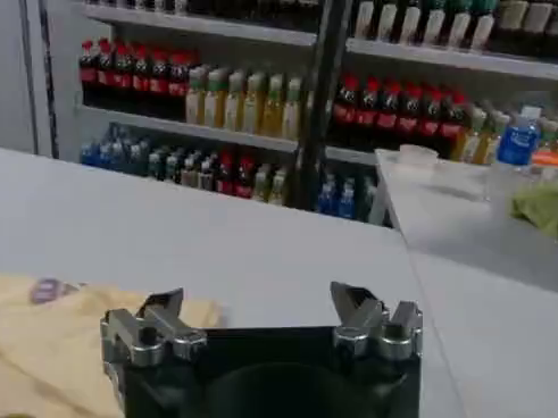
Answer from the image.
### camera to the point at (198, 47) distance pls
1.58 m

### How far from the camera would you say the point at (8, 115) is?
2.08 m

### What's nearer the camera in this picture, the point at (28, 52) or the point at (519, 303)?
the point at (519, 303)

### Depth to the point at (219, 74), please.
1.35 m

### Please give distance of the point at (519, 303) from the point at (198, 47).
1.50 m

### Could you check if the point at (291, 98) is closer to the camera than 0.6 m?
nope

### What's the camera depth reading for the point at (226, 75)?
1.38 m

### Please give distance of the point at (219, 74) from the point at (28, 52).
1.32 m

